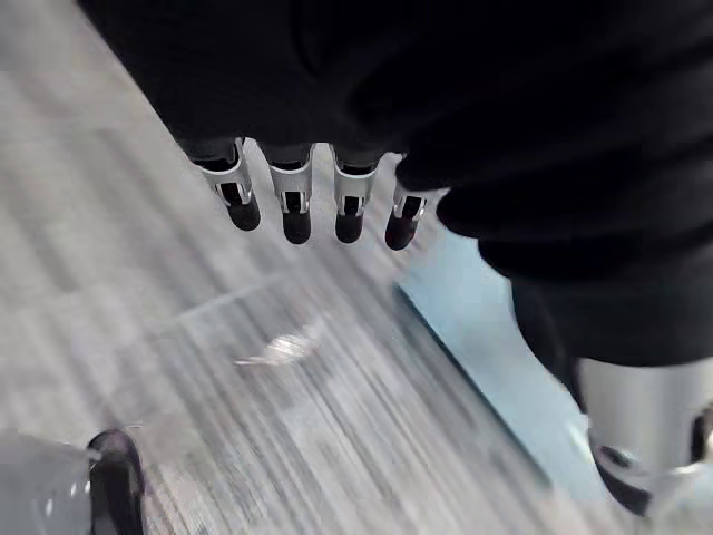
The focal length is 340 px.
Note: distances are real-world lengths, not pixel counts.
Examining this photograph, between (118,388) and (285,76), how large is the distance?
58.0 centimetres

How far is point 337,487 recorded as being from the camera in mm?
541

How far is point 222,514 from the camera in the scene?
1.552 feet

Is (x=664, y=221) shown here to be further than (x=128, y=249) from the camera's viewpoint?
No

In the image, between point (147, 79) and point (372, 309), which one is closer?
point (147, 79)

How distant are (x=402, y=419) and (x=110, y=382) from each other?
0.480 meters

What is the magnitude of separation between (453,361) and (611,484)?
1.889 ft

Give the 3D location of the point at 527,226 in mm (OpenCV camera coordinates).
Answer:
(35, -11, 73)

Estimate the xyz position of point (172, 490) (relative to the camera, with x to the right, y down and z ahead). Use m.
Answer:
(-0.267, 0.294, 0.463)

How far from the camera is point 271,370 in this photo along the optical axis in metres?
0.582

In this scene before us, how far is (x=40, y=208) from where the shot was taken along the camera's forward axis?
1.810 ft

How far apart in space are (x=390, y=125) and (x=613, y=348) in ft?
0.359

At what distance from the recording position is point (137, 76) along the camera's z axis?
0.239 ft

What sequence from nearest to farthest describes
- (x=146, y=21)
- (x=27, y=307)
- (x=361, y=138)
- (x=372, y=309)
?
1. (x=146, y=21)
2. (x=361, y=138)
3. (x=27, y=307)
4. (x=372, y=309)

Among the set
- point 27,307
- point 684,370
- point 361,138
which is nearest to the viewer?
point 361,138

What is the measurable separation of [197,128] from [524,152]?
0.079 m

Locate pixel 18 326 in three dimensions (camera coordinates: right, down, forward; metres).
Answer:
(-0.493, 0.069, 0.473)

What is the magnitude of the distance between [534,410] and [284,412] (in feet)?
1.699

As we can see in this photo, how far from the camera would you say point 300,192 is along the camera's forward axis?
0.537 ft

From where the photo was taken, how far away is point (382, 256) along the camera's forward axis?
78.9 cm

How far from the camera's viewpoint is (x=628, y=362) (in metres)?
0.118

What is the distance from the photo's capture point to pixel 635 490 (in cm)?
16.0

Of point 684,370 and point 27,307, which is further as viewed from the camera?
point 27,307
